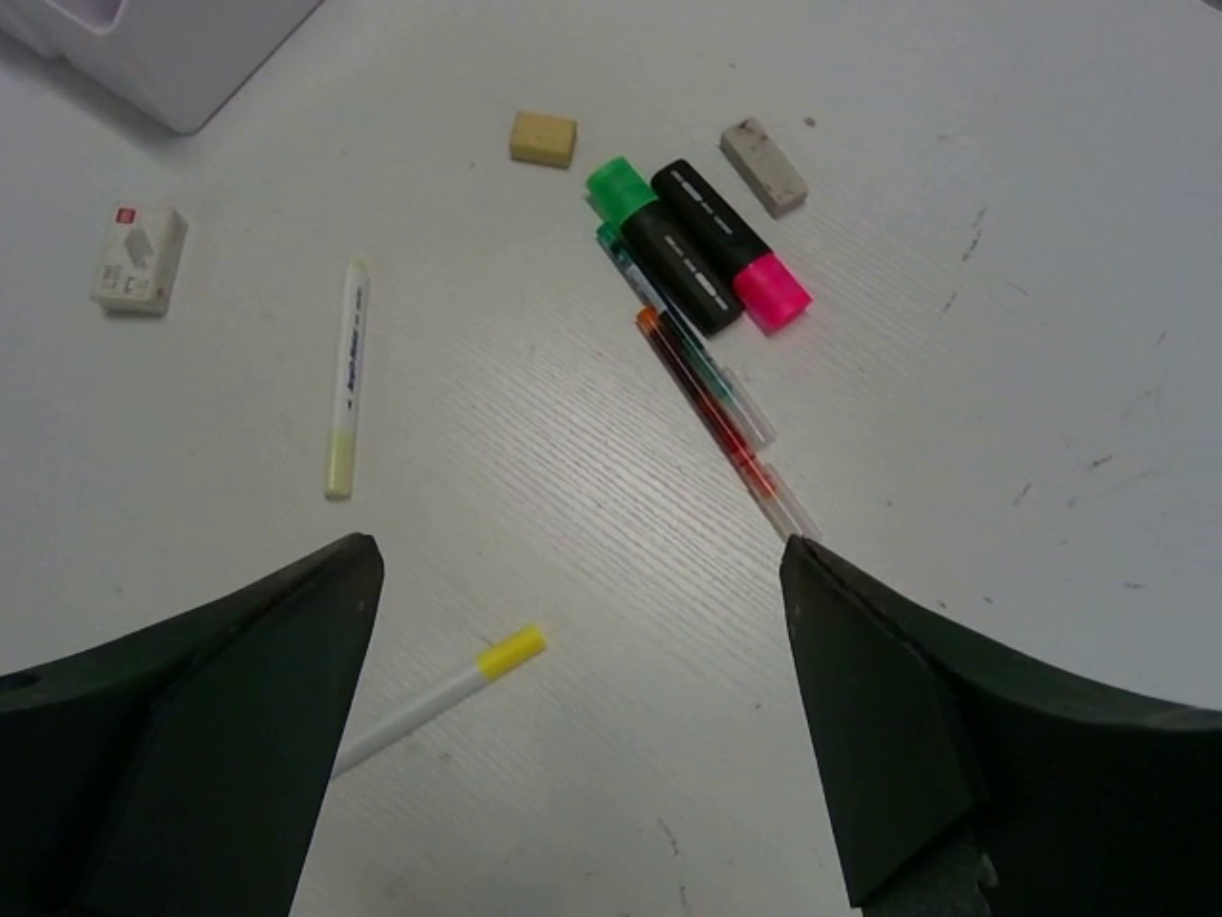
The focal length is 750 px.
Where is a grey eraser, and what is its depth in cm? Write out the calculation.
Location: (749, 148)
Edge pixels: (731, 126), (795, 207)
Size in pixels = √((795 - 731)² + (207 - 126)²) = 103 px
Real size ≈ 5.7 cm
Depth = focal length × real size / size in pixels = 750 × 5.7 / 103 = 41.5 cm
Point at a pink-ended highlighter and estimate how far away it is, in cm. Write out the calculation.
Location: (739, 256)
Edge pixels: (662, 168), (793, 320)
Size in pixels = √((793 - 662)² + (320 - 168)²) = 201 px
Real size ≈ 10.7 cm
Depth = focal length × real size / size in pixels = 750 × 10.7 / 201 = 39.9 cm
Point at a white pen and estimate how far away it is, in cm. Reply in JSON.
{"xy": [340, 444], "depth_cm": 35.7}
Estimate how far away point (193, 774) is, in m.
0.08
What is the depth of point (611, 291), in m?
0.38
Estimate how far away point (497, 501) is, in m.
0.36
